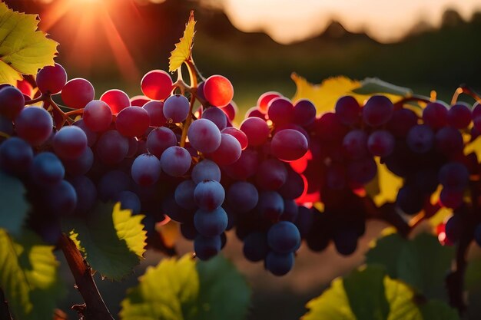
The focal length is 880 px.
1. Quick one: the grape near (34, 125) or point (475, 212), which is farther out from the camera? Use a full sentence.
Of point (475, 212) and the grape near (34, 125), the more distant from the viewpoint is point (475, 212).
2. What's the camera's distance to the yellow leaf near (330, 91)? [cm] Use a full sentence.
The distance from the camera to the yellow leaf near (330, 91) is 60.6 centimetres.
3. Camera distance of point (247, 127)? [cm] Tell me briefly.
The distance from the camera to point (247, 127) is 48.7 centimetres.
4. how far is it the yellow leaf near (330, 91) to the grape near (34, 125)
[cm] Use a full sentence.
Measured point to point, the yellow leaf near (330, 91) and the grape near (34, 125) are 26.6 centimetres apart.
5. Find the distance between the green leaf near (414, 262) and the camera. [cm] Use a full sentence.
From the viewpoint of this photo, the green leaf near (414, 262) is 55.5 centimetres away.
